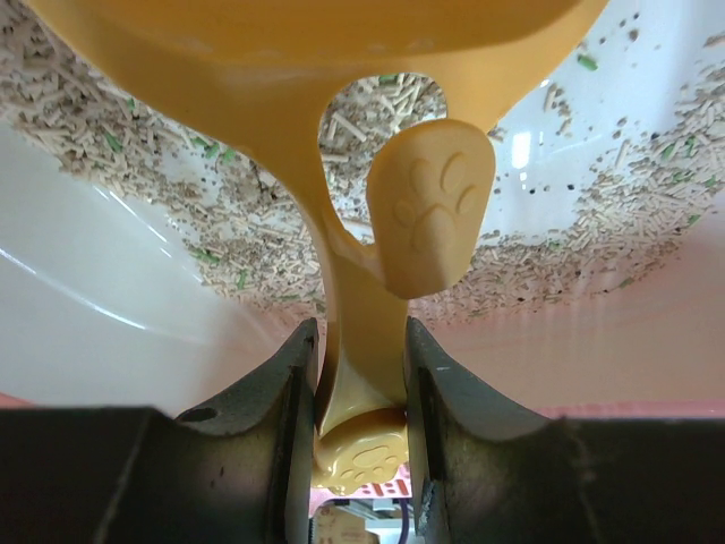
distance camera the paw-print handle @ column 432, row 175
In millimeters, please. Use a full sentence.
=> From the lens, the paw-print handle @ column 432, row 175 is about 77 mm away.
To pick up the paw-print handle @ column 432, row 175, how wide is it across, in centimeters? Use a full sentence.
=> A gripper closing on the paw-print handle @ column 432, row 175 needs an opening of about 2.3 cm.
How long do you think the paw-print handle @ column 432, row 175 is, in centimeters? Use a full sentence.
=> A ruler laid along the paw-print handle @ column 432, row 175 would read about 3.6 cm.
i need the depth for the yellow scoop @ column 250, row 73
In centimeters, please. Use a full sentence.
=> From where the picture was taken, the yellow scoop @ column 250, row 73 is about 7.4 cm away.
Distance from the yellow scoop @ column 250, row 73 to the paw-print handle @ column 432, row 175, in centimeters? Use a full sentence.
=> The straight-line distance between the paw-print handle @ column 432, row 175 and the yellow scoop @ column 250, row 73 is 3.5 cm.
